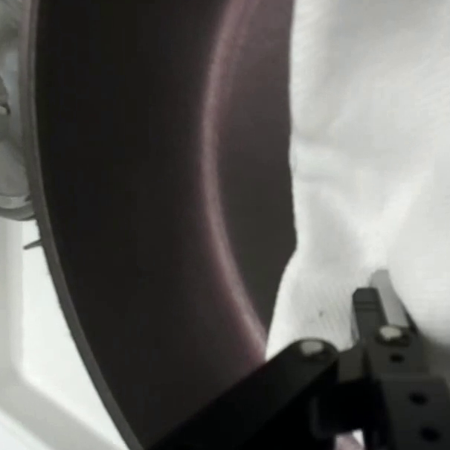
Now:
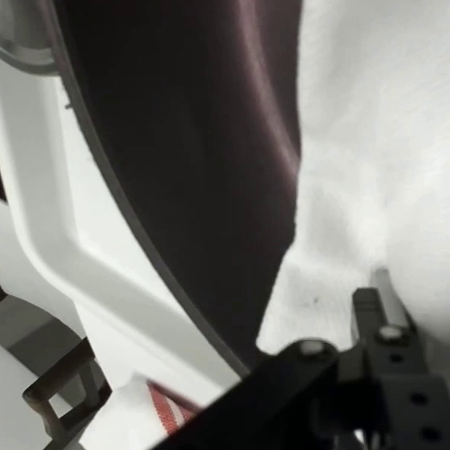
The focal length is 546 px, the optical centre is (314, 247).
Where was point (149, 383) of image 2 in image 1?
out of view
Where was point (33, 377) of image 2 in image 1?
out of view
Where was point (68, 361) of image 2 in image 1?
out of view
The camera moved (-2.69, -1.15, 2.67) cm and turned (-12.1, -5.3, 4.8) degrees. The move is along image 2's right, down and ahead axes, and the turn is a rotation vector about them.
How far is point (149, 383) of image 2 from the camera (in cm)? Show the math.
In image 1: out of view, so can't triangulate
Estimated depth ≈ 41.1 cm
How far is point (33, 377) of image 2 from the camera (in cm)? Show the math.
In image 1: out of view, so can't triangulate
Estimated depth ≈ 145.1 cm
